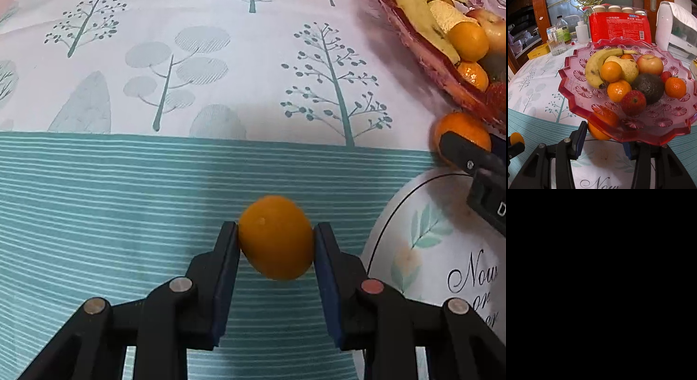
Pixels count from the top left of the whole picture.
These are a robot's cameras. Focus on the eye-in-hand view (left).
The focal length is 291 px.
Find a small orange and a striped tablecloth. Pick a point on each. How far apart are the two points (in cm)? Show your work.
Small orange: pixel (275, 237), depth ≈ 10.5 cm
Striped tablecloth: pixel (61, 216), depth ≈ 14.1 cm
Gap in the image plane ≈ 13.0 cm
Depth gap = 14.1 - 10.5 = 3.6 cm
Distance = √(gap in the image plane² + depth gap²) = √(13.0² + 3.6²) = 13.5 cm
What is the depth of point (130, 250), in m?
0.141
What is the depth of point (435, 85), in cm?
23.3
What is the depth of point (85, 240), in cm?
13.8
